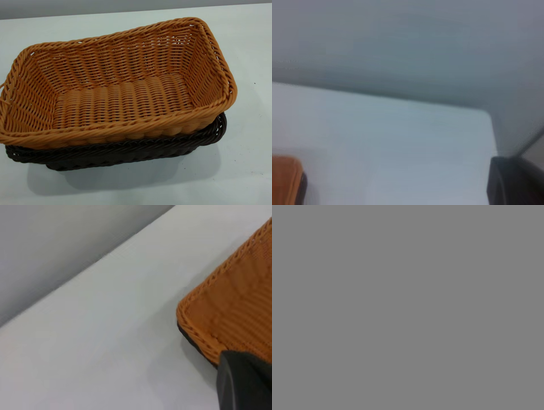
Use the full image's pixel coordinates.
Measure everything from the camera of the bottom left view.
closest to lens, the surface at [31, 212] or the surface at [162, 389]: The surface at [162, 389].
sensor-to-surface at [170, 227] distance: 28 inches.
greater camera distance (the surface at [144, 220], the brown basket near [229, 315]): The surface at [144, 220].
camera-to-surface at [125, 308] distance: 25 inches.
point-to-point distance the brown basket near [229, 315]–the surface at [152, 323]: 7 inches.
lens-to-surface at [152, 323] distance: 23 inches.
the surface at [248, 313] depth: 19 inches.
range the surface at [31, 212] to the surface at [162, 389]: 19 inches.
